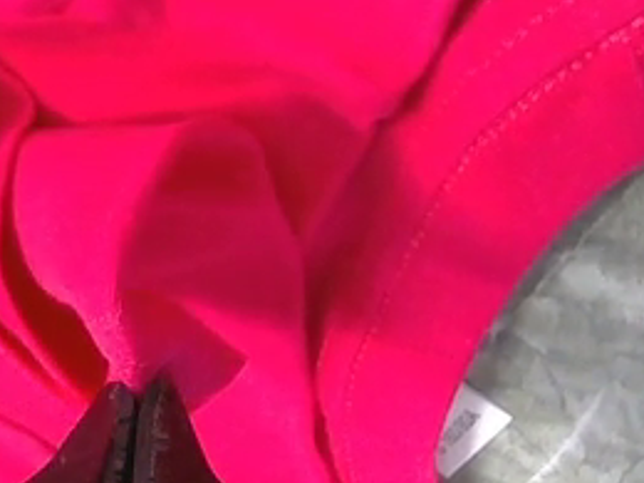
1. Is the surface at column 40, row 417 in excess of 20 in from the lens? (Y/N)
N
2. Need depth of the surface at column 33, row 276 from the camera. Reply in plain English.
The z-distance from the camera to the surface at column 33, row 276 is 19.3 cm.
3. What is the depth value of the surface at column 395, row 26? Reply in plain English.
The surface at column 395, row 26 is at a depth of 14.6 cm.
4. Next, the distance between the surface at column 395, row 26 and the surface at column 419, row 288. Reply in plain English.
The estimated distance from the surface at column 419, row 288 to the surface at column 395, row 26 is 4.9 cm.
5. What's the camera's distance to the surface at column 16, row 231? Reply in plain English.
In this image, the depth of the surface at column 16, row 231 is roughly 19.1 cm.
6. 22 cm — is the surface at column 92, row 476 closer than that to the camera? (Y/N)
Y
